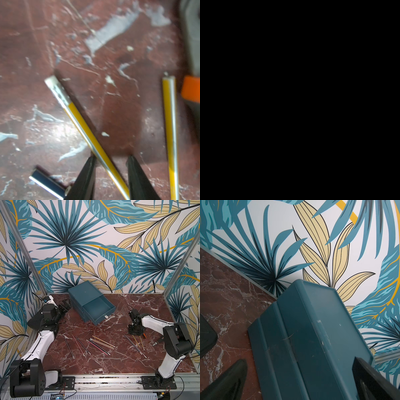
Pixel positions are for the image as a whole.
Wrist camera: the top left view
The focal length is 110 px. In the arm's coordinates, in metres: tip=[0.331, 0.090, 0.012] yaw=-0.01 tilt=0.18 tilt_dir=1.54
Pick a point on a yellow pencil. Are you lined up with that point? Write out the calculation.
Yellow pencil: at (82, 121)
Going straight down, the gripper lands at: (112, 161)
Offset right in the picture ≈ -0.022 m
Offset up in the picture ≈ 0.037 m
Picture right, in the arm's axes = (cos(yaw), sin(yaw)) = (cos(-0.01), sin(-0.01)) = (1.000, -0.010)
Picture up, in the arm's axes = (-sin(yaw), cos(yaw)) = (0.010, 1.000)
Move = offset right * picture right + offset up * picture up = -0.022 * (1.000, -0.010) + 0.037 * (0.010, 1.000) = (-0.022, 0.037) m
New position = tip + move = (0.331, 0.090) + (-0.022, 0.037) = (0.309, 0.127) m
Distance to move = sqrt((-0.022)^2 + 0.037^2) = 0.043 m
Lined up (within 0.02 m)? 0.043 >= 0.02, so no
